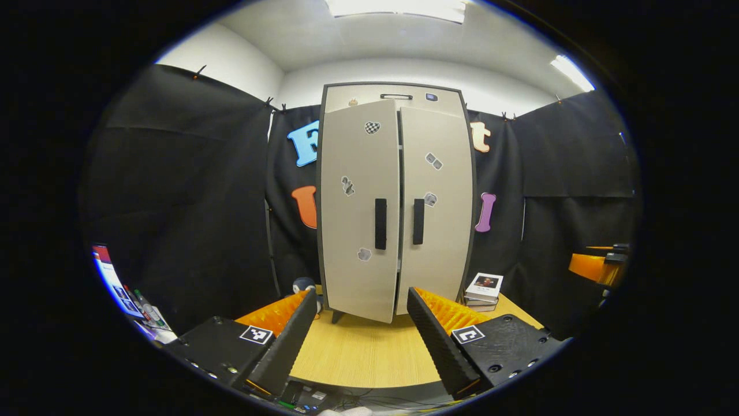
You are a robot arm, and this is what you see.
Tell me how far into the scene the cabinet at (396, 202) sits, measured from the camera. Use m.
0.47 metres
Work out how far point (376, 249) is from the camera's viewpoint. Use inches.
20 inches
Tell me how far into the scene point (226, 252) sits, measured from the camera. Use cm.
78 centimetres
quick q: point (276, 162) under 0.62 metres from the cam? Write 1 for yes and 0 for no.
0
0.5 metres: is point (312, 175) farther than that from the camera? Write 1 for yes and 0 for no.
1
